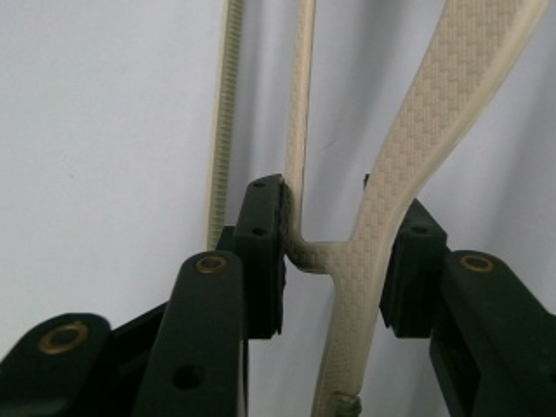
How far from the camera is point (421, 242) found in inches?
3.06

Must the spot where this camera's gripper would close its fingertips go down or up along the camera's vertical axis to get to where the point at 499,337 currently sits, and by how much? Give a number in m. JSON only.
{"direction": "down", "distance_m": 0.017}

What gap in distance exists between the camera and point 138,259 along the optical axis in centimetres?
15.8

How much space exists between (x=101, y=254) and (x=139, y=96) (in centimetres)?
7.0

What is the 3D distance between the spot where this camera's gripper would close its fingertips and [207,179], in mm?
65

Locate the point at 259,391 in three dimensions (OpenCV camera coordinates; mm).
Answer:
(-7, 69, 141)

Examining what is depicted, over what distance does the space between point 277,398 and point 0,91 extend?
0.19 metres

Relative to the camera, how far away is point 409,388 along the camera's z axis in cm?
13.2

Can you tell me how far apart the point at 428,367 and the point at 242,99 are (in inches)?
4.96

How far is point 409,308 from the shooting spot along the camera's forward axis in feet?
0.27

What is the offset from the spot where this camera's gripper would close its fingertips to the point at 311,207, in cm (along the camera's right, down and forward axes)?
(-0.3, -0.2, 3.5)

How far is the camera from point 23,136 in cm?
17.8

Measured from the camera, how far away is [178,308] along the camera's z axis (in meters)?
0.06

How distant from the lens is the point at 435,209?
0.451 ft

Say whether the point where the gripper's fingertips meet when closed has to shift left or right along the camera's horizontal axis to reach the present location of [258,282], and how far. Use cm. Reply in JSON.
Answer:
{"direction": "left", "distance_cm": 2.1}

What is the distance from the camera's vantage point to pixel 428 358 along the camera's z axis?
0.13 meters

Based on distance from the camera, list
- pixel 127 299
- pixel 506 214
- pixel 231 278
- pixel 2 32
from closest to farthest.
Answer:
pixel 231 278 → pixel 506 214 → pixel 127 299 → pixel 2 32

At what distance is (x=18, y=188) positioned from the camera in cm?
17.5

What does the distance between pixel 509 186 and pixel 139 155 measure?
14.8 centimetres

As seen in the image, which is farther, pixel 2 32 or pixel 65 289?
pixel 2 32

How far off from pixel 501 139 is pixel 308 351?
0.350ft

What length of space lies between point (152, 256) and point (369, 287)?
0.344 ft

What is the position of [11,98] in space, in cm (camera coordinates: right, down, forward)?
(-12.4, -5.1, 18.2)

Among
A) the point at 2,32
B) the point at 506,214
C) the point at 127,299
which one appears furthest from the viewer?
the point at 2,32

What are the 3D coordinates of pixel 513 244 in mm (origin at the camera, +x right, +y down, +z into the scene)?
(85, 13, 131)

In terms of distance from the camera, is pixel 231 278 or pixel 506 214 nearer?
pixel 231 278
